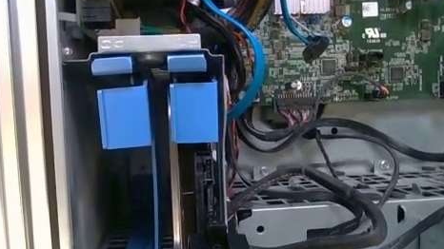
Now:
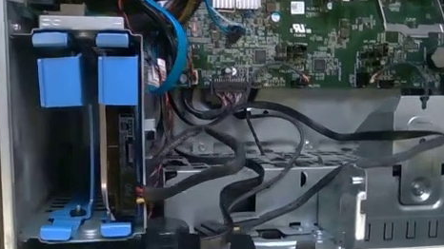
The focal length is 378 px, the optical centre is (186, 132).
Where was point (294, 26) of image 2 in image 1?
[367, 30]
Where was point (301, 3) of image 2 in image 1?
[374, 4]
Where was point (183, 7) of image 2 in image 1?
[249, 15]
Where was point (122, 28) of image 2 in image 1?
[199, 47]
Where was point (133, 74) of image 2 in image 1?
[213, 104]
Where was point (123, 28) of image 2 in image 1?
[200, 47]
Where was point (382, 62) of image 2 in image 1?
out of view
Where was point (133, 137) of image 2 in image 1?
[213, 181]
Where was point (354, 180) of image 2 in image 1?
out of view
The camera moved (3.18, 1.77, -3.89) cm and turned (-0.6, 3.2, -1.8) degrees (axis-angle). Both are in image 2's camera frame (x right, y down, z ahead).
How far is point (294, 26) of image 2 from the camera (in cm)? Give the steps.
Same point in image 1: (367, 30)
Lens distortion: small
Corrected for the turn = (367, 30) rotated by (0.6, -3.2, 1.8) degrees = (345, 34)
Parallax in x = 345 - 294 = 51 px
Pixels from centre = 345 - 186 = 159 px
Depth = (focal length × move right - pixels from centre × move ahead) / parallax = (378 × 3.18 - 159 × (-3.89)) / 51 = (1202.04 - (-618.51)) / 51 = 1820.55 / 51 = 35.7 cm
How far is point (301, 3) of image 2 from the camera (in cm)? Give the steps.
Same point in image 1: (374, 4)
Lens distortion: small
Corrected for the turn = (374, 4) rotated by (0.6, -3.2, 1.8) degrees = (353, 8)
Parallax in x = 353 - 301 = 52 px
Pixels from centre = 353 - 186 = 167 px
Depth = (focal length × move right - pixels from centre × move ahead) / parallax = (378 × 3.18 - 167 × (-3.89)) / 52 = (1202.04 - (-649.63)) / 52 = 1851.67 / 52 = 35.6 cm
